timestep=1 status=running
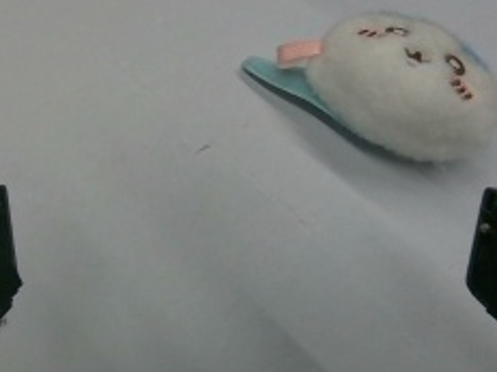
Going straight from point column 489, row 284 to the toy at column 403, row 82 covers 3.0 inches.
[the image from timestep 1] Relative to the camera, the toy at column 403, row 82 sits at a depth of 5.8 inches.
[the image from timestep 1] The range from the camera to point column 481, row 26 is 8.8 inches.
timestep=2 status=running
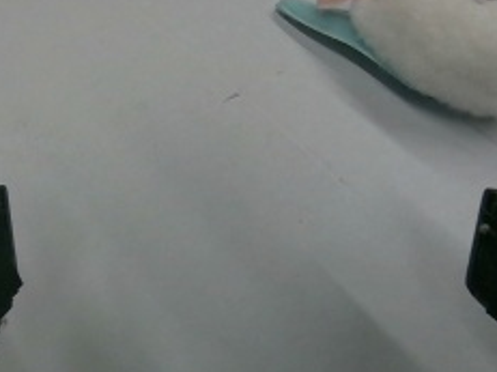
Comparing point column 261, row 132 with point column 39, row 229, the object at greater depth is point column 261, row 132.
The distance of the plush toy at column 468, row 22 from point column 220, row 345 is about 4.1 inches.
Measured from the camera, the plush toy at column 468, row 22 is 5.0 inches away.
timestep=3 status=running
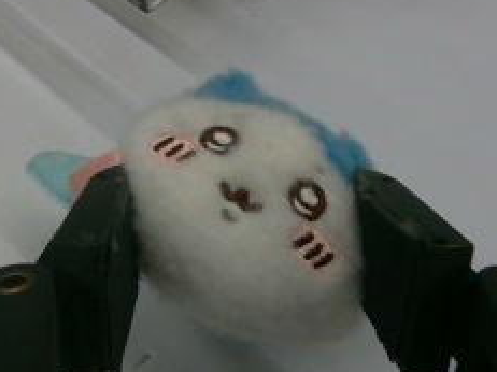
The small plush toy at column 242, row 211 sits 3.0 inches from the camera.
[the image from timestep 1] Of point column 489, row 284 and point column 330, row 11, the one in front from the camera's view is point column 489, row 284.
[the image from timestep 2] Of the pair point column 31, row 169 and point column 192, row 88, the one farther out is point column 192, row 88.
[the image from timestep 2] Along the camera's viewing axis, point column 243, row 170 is 5.3 inches out.
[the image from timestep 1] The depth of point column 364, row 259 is 5.9 inches.
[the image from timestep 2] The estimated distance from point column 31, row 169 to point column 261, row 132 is 2.7 inches.
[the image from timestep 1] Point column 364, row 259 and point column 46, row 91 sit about 5.0 inches from each other.
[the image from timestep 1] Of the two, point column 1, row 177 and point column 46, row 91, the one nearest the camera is point column 1, row 177.
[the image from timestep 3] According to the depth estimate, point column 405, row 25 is 7.8 inches from the camera.
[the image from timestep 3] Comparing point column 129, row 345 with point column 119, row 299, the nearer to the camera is point column 119, row 299.
